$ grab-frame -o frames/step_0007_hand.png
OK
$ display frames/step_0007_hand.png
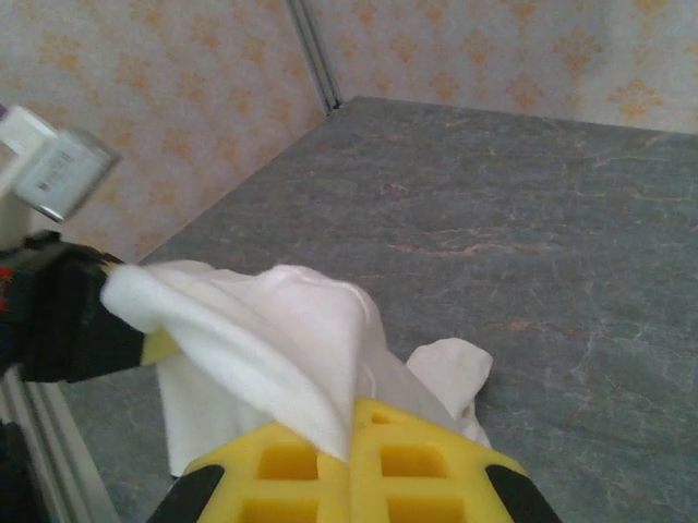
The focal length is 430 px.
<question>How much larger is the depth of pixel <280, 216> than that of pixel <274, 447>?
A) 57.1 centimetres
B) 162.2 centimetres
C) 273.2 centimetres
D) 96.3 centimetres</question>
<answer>A</answer>
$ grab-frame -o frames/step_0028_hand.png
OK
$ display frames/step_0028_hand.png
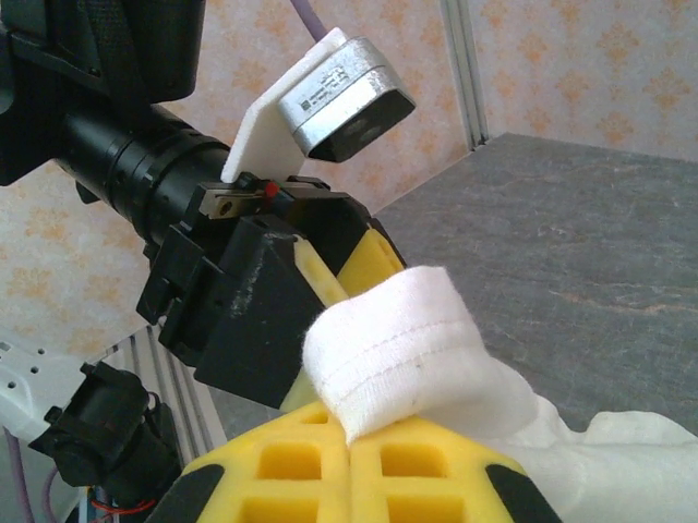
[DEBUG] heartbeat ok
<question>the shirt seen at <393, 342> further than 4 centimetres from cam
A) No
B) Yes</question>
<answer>B</answer>
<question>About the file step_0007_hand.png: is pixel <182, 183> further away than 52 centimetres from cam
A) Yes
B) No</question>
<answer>A</answer>
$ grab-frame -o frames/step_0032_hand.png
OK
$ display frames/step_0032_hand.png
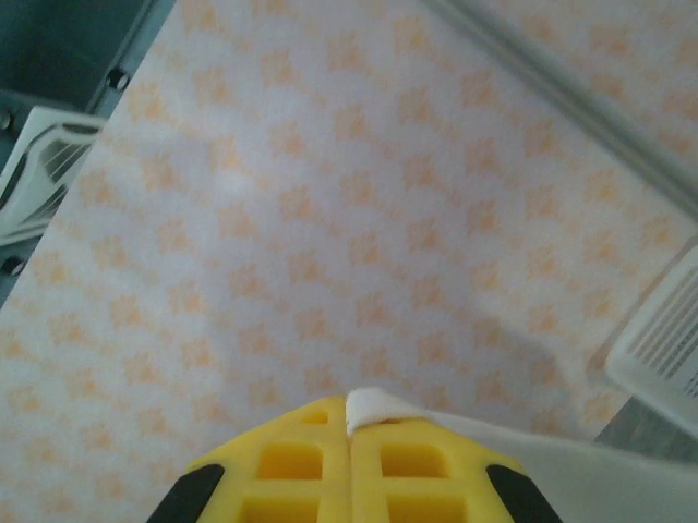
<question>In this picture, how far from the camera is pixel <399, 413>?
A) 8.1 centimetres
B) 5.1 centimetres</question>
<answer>A</answer>
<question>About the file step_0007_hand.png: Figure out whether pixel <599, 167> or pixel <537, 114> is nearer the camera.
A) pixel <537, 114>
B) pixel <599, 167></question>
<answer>B</answer>
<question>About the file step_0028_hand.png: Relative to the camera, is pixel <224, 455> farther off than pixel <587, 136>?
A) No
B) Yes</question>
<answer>A</answer>
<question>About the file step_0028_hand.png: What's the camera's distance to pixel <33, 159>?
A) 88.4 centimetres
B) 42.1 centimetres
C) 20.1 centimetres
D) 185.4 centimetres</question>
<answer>C</answer>
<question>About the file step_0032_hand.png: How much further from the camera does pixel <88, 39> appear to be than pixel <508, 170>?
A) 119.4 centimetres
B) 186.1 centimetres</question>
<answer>B</answer>
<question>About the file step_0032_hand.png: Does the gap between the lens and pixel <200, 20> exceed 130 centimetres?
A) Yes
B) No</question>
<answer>B</answer>
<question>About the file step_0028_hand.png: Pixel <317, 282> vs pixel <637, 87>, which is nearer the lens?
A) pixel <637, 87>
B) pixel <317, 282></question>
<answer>B</answer>
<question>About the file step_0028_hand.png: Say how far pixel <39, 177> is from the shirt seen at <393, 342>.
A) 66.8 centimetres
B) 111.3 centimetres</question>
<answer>A</answer>
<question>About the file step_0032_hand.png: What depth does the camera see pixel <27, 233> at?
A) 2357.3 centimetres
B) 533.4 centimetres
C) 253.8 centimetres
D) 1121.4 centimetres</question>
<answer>C</answer>
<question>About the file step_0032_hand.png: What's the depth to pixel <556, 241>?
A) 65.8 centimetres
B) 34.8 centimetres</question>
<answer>A</answer>
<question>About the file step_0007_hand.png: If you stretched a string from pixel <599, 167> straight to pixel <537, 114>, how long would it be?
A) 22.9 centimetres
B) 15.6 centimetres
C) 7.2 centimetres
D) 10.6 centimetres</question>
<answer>B</answer>
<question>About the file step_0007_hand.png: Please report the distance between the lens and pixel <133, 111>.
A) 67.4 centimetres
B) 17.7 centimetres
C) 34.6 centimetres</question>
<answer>A</answer>
